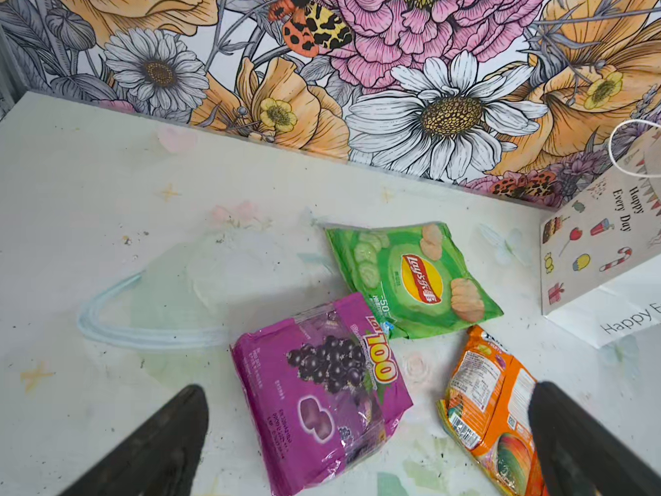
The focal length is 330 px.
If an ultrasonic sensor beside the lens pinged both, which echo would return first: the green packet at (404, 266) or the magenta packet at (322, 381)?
The magenta packet
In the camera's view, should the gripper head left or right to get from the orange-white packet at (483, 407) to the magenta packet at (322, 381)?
Left
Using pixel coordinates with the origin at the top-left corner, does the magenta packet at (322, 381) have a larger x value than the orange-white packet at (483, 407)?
No
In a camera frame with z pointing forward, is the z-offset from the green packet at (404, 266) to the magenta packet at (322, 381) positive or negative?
Negative
